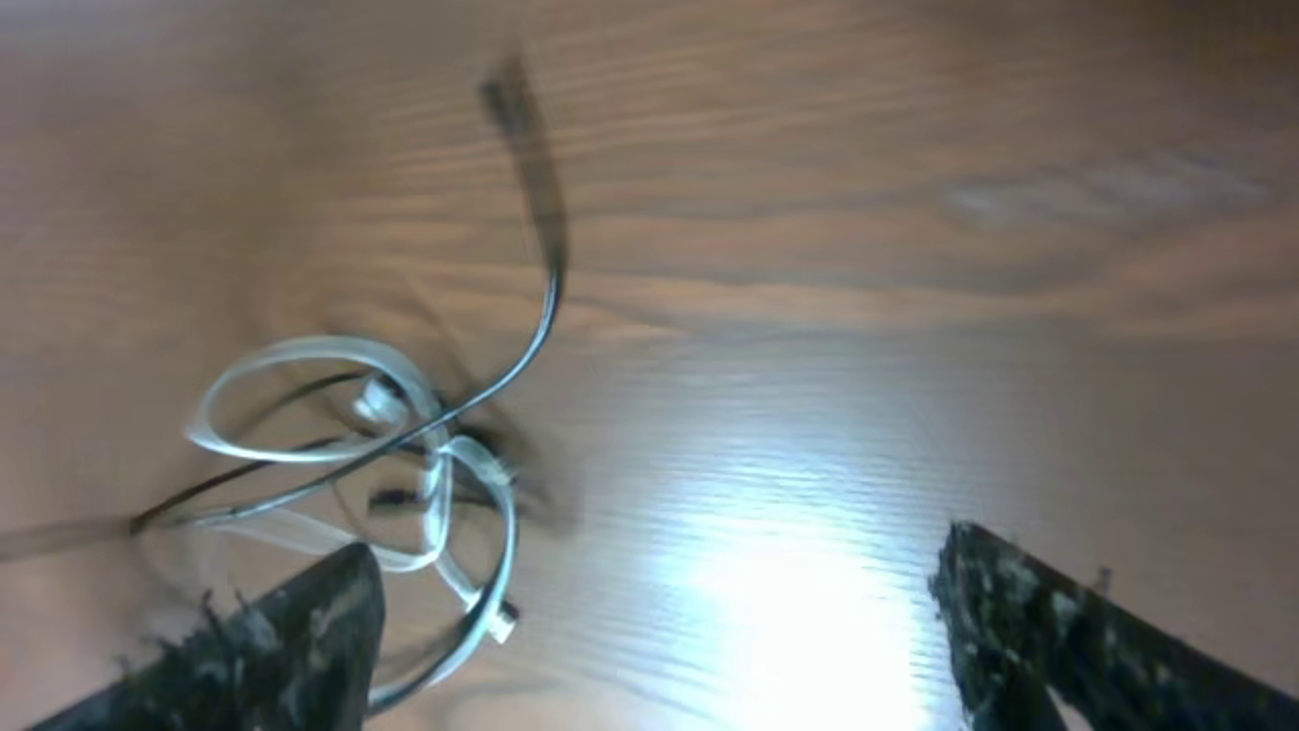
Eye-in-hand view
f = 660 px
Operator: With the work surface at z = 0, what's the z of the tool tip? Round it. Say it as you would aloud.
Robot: Seven inches
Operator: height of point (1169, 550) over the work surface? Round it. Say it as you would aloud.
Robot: Zero inches
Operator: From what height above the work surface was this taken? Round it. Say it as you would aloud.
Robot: Ten inches
